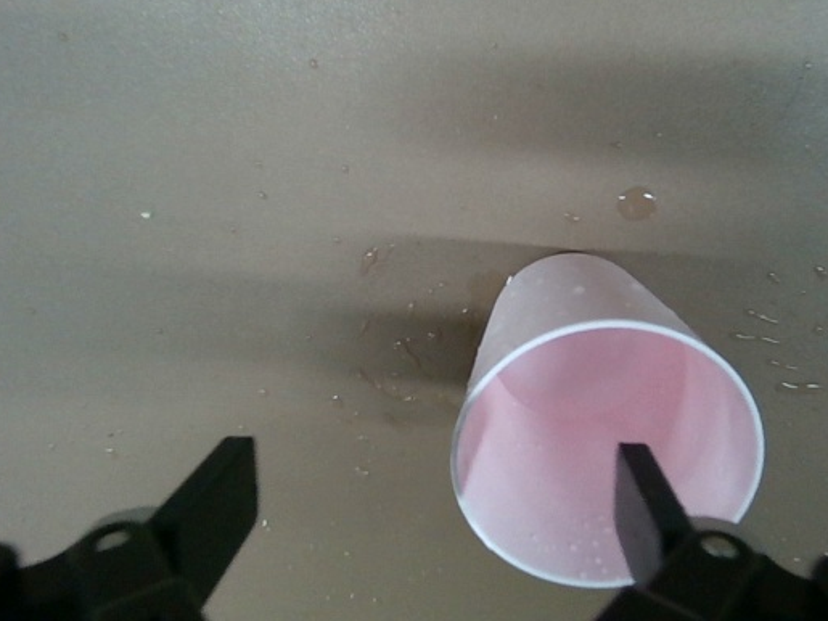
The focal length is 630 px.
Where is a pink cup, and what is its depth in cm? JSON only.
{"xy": [523, 443], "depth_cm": 20.7}
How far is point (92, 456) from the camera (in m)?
0.257
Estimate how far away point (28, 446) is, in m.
0.256
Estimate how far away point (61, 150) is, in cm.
21.7
